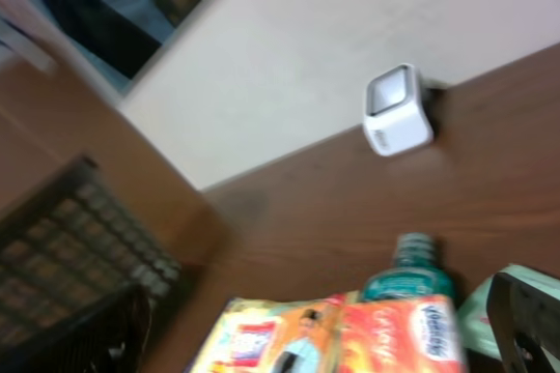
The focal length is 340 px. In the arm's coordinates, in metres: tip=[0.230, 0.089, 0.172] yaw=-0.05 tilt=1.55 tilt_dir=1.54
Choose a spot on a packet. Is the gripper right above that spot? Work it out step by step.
Packet: pixel (400, 338)
Going straight down, the gripper lands: below the picture
Gap right in the picture ~ -0.017 m
Gap up in the picture ~ 0.075 m
Picture right, in the arm's axes = (cos(yaw), sin(yaw)) = (cos(-0.05), sin(-0.05)) = (0.999, -0.050)
Picture up, in the arm's axes = (-sin(yaw), cos(yaw)) = (0.050, 0.999)
Move = gap right * picture right + gap up * picture up = -0.017 * (0.999, -0.050) + 0.075 * (0.050, 0.999) = (-0.013, 0.076) m
New position = tip + move = (0.230, 0.089) + (-0.013, 0.076) = (0.217, 0.165) m
Length of the move = sqrt((-0.013)**2 + 0.076**2) = 0.077 m
Lined up (within 0.02 m)? 0.077 >= 0.02, so no
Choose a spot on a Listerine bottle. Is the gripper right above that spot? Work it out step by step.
Listerine bottle: pixel (416, 279)
Going straight down, the gripper lands: below the picture
Gap right in the picture ~ 0.001 m
Gap up in the picture ~ 0.136 m
Picture right, in the arm's axes = (cos(yaw), sin(yaw)) = (cos(-0.05), sin(-0.05)) = (0.999, -0.050)
Picture up, in the arm's axes = (-sin(yaw), cos(yaw)) = (0.050, 0.999)
Move = gap right * picture right + gap up * picture up = 0.001 * (0.999, -0.050) + 0.136 * (0.050, 0.999) = (0.008, 0.136) m
New position = tip + move = (0.230, 0.089) + (0.008, 0.136) = (0.238, 0.225) m
Length of the move = sqrt(0.008**2 + 0.136**2) = 0.136 m
Lined up (within 0.02 m)? 0.136 >= 0.02, so no
